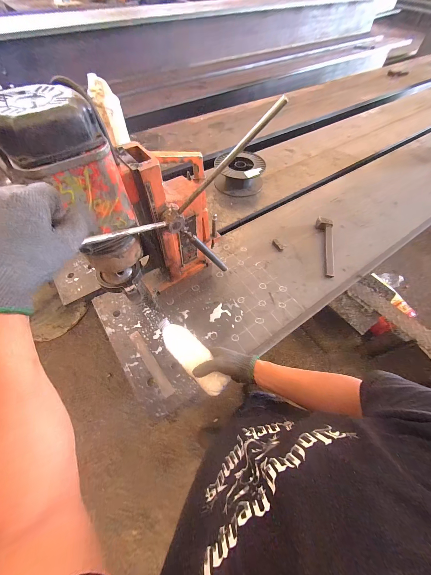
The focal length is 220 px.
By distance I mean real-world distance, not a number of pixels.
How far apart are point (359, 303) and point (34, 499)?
143.7 cm

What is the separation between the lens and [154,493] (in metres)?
1.124

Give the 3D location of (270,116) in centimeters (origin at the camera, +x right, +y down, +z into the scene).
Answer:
(8.5, -26.6, 33.8)

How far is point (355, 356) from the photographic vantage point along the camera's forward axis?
1359 mm

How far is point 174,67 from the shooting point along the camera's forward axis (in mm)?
1973

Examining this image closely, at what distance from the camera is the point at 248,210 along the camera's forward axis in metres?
1.059

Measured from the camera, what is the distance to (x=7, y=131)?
27.3cm

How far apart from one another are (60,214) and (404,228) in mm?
1369

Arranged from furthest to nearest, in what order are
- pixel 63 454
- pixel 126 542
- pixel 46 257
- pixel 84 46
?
pixel 84 46
pixel 126 542
pixel 63 454
pixel 46 257

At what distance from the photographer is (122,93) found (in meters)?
1.952

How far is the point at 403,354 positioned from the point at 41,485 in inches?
65.25

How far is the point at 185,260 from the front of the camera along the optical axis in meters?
0.709

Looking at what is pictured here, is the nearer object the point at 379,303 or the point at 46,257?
the point at 46,257

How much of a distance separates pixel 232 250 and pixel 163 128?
3.781 ft

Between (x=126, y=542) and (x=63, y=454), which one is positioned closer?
(x=63, y=454)

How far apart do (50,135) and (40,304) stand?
4.428ft

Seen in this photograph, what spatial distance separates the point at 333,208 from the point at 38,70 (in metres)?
2.344

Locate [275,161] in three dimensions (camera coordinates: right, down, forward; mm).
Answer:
(377, -787, 1356)

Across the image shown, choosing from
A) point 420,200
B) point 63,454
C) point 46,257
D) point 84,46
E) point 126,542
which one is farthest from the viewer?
point 84,46

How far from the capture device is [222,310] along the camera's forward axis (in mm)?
772

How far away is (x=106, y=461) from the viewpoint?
1146mm

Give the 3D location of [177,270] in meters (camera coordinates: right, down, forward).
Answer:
(-0.125, -0.057, 0.713)
